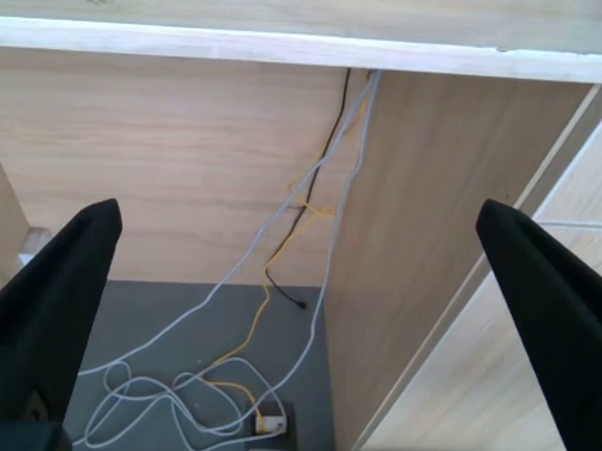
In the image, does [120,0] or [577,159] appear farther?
[577,159]

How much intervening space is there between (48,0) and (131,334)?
1.016 meters

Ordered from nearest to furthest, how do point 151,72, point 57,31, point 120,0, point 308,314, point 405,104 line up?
point 57,31 < point 120,0 < point 405,104 < point 151,72 < point 308,314

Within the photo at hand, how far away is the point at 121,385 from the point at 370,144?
787 millimetres

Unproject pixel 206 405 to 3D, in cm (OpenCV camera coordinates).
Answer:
(-21.9, 41.8, 108.6)

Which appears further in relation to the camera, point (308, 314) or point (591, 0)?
point (308, 314)

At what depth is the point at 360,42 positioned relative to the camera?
269 millimetres

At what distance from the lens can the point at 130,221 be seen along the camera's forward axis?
111.5 cm

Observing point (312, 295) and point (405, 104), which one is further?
point (312, 295)

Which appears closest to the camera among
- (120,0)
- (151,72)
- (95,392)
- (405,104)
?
(120,0)

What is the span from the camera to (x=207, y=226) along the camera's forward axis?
1124mm

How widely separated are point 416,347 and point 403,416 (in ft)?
0.593

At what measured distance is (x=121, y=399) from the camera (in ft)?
3.526

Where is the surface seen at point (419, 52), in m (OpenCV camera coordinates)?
(0.066, -0.097, 0.274)

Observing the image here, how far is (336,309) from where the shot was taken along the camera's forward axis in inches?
44.36

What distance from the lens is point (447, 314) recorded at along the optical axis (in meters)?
0.541

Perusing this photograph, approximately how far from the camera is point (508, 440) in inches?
32.38

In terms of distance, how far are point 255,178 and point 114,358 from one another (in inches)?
22.31

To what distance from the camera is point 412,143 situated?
69.2 cm

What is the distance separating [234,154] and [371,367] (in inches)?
19.28

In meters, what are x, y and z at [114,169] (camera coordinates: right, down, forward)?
(-0.396, -0.118, 0.991)

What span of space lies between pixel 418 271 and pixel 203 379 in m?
0.690

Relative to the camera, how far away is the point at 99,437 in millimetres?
1024
